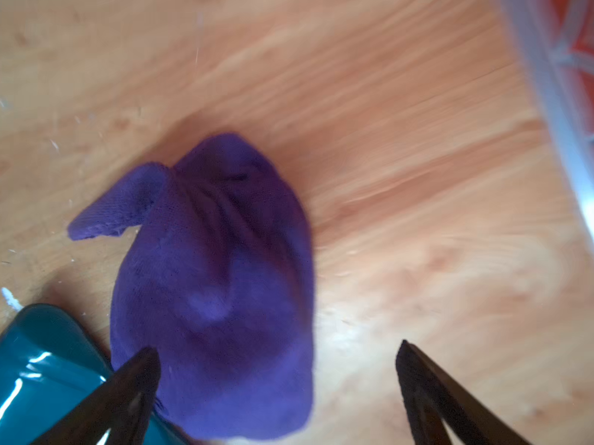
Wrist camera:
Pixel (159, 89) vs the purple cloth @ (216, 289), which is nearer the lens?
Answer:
The purple cloth @ (216, 289), it seems.
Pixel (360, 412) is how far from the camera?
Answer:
17.5 cm or so.
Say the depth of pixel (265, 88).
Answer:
Its depth is about 16.4 cm.
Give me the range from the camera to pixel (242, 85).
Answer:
Looks like 16.3 cm.
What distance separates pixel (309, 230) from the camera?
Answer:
16.7 cm, roughly.
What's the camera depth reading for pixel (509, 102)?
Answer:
17.6 cm from the camera.
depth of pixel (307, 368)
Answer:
Close to 16.1 cm.
